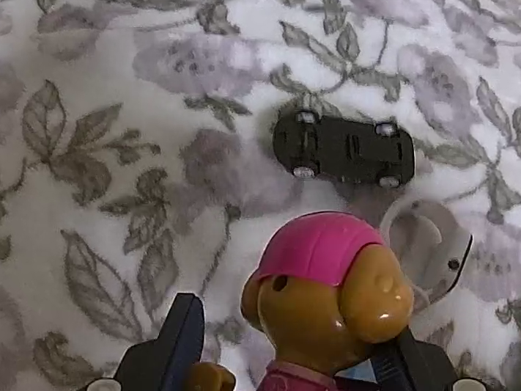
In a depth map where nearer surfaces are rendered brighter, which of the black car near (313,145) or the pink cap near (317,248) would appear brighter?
the pink cap
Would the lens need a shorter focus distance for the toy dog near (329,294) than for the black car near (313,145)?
yes
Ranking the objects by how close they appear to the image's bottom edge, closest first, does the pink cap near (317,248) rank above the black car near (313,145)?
yes
